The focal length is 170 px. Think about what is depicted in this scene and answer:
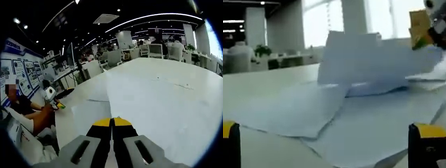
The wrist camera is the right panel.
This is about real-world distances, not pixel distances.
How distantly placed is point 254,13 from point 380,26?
4.446m

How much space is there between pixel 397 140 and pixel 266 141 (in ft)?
0.549

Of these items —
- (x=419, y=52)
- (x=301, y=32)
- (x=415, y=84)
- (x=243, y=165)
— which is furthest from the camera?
(x=301, y=32)

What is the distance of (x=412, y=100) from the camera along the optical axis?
321 mm

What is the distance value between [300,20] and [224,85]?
15.563 ft

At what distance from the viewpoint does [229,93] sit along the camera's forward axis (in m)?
0.464

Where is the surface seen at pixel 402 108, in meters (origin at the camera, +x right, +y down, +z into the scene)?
(0.122, 0.049, 0.288)

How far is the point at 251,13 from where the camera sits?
4.973m

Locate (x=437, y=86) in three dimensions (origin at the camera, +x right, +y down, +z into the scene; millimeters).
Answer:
(262, 19, 376)

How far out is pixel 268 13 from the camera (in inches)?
224.88

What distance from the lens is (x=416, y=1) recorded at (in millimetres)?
2258

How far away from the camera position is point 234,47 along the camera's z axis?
224.0 centimetres

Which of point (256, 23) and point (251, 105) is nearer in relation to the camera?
point (251, 105)

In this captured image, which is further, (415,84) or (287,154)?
(415,84)

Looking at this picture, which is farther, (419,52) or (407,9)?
(407,9)

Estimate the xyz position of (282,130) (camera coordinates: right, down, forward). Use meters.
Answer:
(-0.075, 0.073, 0.241)

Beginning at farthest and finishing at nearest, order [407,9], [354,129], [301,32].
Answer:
[301,32] → [407,9] → [354,129]

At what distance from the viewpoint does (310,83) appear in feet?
1.915

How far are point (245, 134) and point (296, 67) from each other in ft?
3.089

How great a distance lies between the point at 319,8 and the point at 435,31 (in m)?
4.230

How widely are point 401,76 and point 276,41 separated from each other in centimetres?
634.4

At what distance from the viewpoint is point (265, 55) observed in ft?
11.426

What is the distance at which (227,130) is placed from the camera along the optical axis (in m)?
0.085
